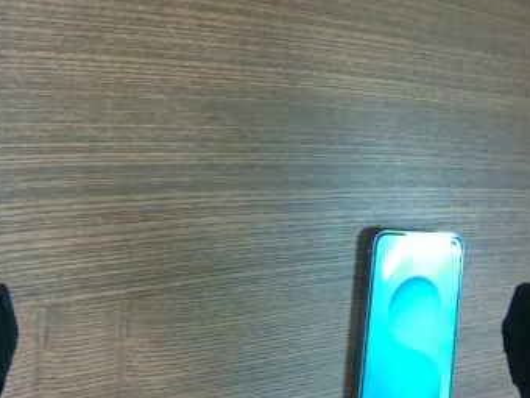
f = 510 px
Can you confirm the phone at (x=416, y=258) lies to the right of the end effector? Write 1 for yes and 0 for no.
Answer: 1
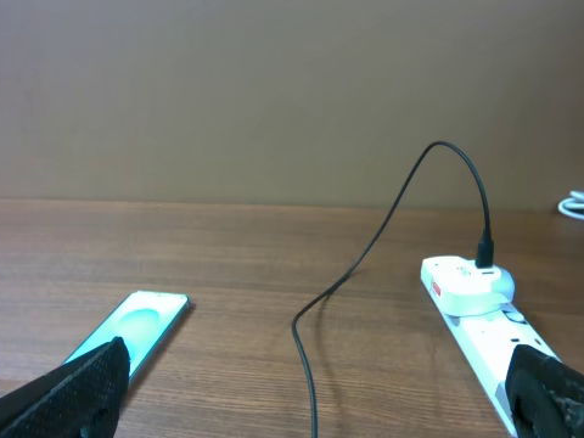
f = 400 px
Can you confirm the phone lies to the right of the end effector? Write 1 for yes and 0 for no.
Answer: 0
